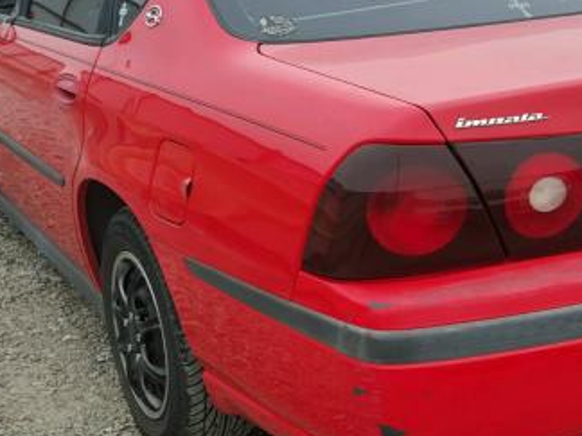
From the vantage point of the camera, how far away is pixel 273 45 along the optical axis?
2461 mm

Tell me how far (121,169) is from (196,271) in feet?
1.50

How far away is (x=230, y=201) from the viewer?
227 cm

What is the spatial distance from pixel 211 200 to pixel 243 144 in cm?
17

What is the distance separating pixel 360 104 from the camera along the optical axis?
2.05 m

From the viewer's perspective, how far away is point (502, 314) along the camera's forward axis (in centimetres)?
200

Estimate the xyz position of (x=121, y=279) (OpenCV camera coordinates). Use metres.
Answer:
(-0.46, 0.17, 3.04)

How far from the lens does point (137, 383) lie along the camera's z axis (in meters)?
3.09

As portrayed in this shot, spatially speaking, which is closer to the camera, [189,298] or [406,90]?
[406,90]

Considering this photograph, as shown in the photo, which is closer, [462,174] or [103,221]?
[462,174]

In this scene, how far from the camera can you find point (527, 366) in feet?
6.53

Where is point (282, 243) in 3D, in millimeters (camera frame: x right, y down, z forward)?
(-15, 48, 2119)

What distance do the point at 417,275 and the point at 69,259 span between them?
1734 mm

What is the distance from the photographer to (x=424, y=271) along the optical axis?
2.03m

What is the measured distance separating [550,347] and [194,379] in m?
1.04

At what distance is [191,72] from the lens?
99.3 inches

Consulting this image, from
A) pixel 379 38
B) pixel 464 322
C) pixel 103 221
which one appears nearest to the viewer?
pixel 464 322

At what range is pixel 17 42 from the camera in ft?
12.0

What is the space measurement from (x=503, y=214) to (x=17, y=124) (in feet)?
7.02

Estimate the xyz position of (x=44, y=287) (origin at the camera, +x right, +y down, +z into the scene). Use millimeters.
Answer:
(-945, 268, 4295)

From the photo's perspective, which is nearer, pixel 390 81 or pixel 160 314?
pixel 390 81

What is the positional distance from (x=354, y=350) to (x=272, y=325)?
10.0 inches

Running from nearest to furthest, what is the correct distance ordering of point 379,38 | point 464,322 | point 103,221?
point 464,322 < point 379,38 < point 103,221
